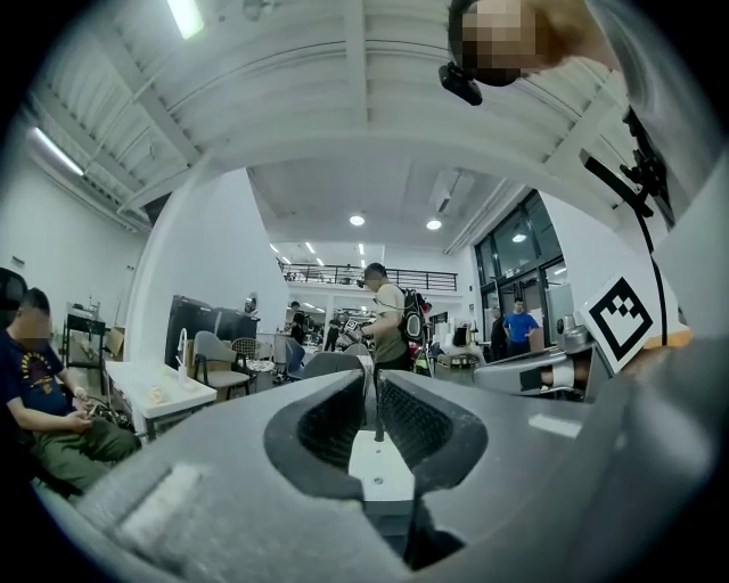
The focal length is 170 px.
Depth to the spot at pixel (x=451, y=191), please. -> 4307 millimeters
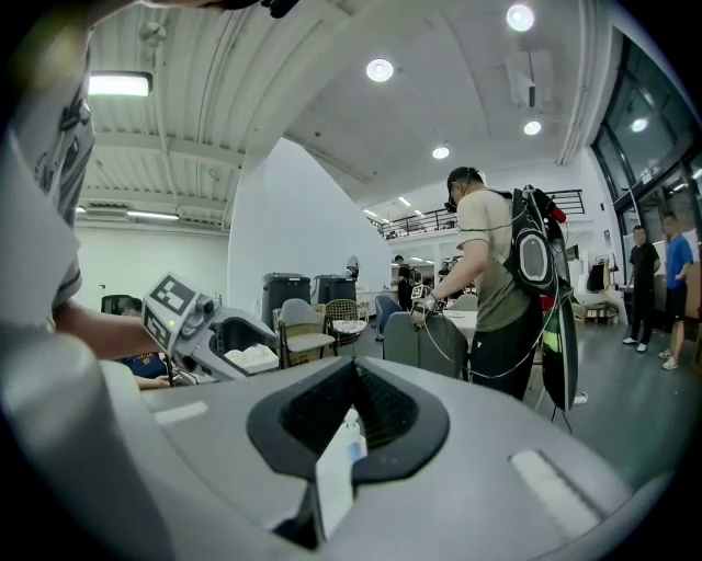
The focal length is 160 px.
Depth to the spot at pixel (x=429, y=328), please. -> 690 millimeters
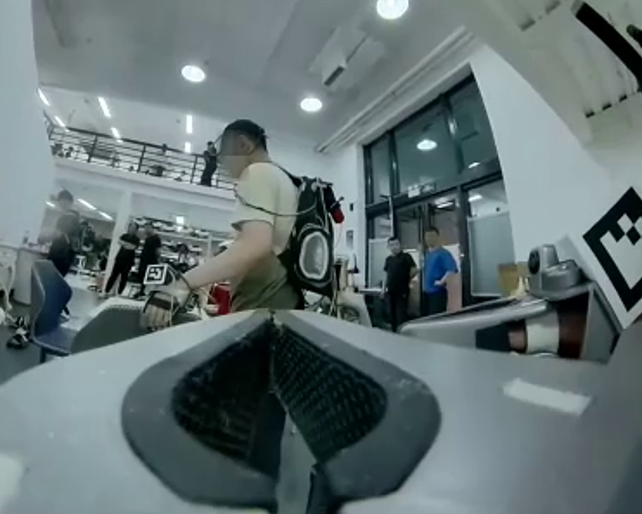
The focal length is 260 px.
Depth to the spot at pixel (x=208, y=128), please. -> 5496 millimeters
